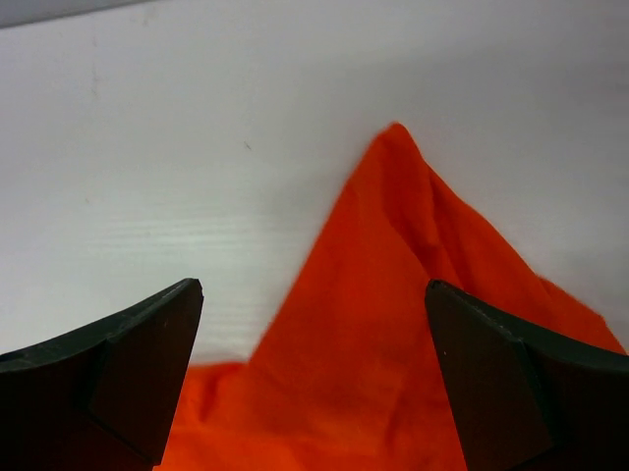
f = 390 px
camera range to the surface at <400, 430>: 0.18 m
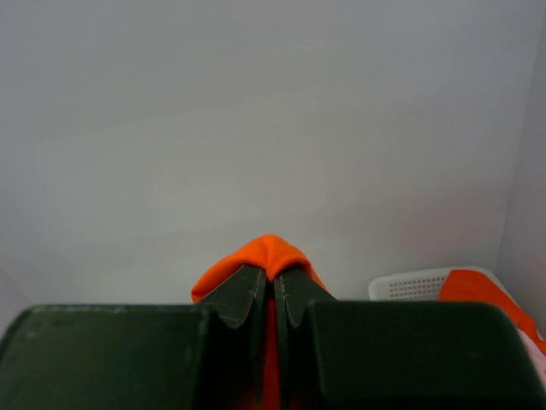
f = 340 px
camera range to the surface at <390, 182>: 0.67 m
